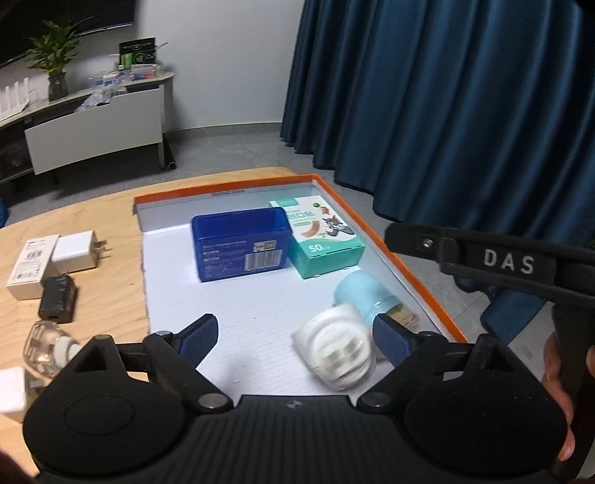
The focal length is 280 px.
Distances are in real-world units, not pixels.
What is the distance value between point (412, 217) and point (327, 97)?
28.41 inches

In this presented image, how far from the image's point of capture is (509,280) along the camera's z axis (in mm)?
76

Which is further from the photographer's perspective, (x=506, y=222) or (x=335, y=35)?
(x=335, y=35)

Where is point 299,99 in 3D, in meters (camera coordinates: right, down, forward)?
(0.021, -0.842, 1.350)

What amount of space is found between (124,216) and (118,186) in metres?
0.938

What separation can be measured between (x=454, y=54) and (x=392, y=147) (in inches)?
18.25

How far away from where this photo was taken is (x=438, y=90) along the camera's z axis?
0.733 m

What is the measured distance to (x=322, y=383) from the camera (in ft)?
0.653

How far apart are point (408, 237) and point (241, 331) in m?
0.153

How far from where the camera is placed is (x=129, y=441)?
0.128 feet

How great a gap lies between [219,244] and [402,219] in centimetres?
97.5

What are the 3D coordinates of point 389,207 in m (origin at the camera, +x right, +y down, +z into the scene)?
(0.383, -0.191, 1.083)

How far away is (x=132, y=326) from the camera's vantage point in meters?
0.207

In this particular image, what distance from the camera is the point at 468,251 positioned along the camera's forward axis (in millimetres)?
92

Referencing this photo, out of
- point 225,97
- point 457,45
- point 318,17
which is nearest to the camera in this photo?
point 457,45

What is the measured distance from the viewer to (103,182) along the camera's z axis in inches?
40.44

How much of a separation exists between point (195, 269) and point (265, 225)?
8.4 cm

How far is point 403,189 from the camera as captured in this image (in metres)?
1.011

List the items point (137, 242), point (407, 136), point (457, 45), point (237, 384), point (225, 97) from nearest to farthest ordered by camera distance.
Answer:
point (237, 384) < point (137, 242) < point (457, 45) < point (407, 136) < point (225, 97)

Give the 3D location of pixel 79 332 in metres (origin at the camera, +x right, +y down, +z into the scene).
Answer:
(-0.196, 0.070, 0.188)

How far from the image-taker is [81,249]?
227 mm

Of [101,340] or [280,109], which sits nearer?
[101,340]

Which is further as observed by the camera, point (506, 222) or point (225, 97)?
point (225, 97)
